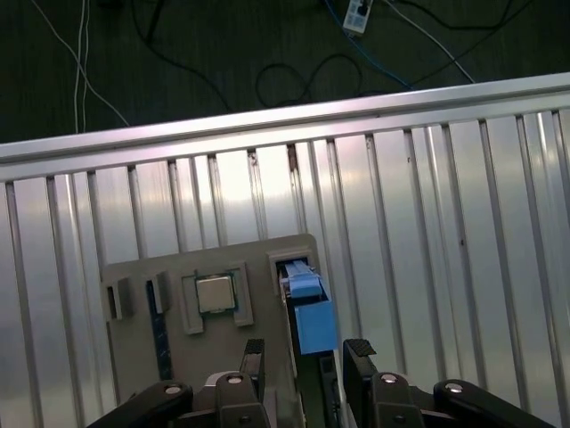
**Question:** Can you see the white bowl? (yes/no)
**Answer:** No

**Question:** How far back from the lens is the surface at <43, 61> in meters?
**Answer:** 1.184

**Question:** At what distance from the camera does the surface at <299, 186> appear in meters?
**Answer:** 0.360

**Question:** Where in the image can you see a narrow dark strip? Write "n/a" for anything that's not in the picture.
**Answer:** <160, 343>

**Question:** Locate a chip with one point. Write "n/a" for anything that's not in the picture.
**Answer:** <214, 292>

